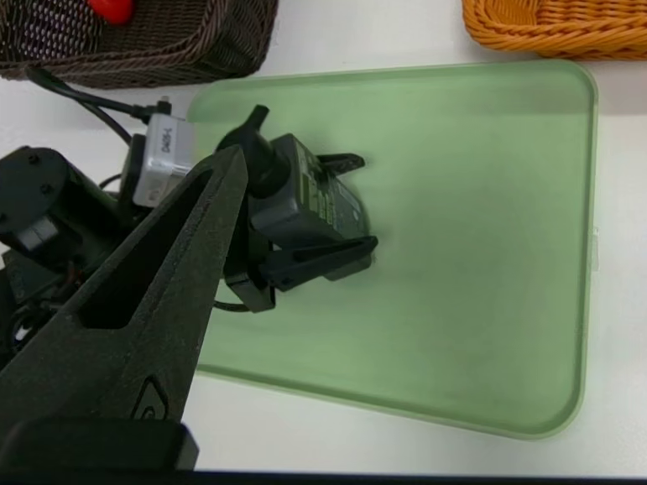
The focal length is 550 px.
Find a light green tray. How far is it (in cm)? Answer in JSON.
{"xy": [435, 339], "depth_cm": 38.6}
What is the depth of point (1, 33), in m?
0.54
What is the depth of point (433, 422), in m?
0.37
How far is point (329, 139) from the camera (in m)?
0.48
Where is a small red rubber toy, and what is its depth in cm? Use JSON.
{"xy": [111, 3], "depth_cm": 59.7}
